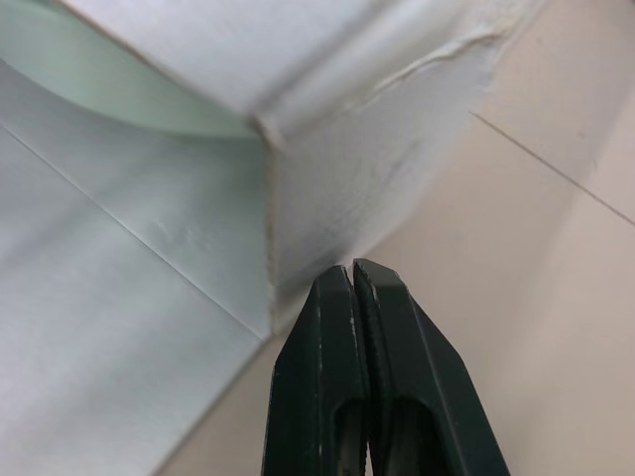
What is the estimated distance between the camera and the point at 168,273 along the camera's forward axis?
0.102m

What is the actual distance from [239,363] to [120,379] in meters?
0.027

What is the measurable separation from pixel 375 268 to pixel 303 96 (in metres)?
0.034

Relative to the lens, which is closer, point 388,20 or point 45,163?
point 388,20

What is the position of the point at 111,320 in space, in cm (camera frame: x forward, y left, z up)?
(9.5, 5.1, -2.0)

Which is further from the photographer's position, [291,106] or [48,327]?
[48,327]

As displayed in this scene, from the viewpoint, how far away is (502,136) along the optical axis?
0.159 m

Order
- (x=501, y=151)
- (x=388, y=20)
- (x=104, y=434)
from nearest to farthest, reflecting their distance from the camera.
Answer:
(x=388, y=20), (x=104, y=434), (x=501, y=151)

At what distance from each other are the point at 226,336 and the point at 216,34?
0.069m

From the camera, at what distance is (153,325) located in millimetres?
96

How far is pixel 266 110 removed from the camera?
61mm

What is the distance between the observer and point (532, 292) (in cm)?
12.7

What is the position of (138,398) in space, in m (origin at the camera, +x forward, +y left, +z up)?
(0.088, 0.041, -0.036)

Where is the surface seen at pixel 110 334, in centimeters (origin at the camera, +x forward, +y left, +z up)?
(9.3, 5.0, -2.3)

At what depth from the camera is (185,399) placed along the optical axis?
8.9 centimetres

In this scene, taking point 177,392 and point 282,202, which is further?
point 177,392

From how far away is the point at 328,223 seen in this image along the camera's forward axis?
75 mm

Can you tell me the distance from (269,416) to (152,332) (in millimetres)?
49

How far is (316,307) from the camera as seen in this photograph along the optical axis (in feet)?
0.222

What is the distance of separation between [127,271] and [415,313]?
0.074m

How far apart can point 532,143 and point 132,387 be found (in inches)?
6.58

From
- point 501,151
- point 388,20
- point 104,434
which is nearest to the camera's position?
point 388,20

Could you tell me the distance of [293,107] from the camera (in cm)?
6.3
